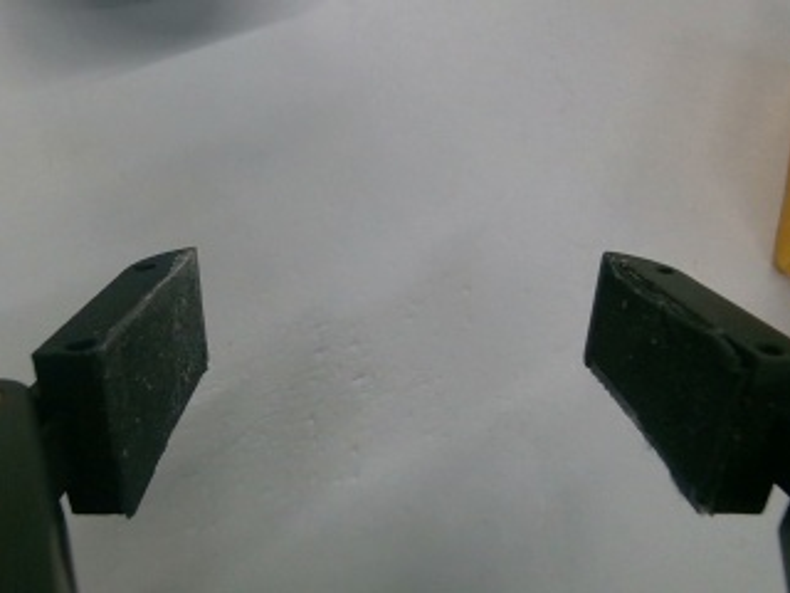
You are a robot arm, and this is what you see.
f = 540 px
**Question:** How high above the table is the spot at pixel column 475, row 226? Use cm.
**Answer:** 0.0

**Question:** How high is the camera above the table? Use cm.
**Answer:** 13.4

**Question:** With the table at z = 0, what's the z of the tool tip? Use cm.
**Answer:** 3.4

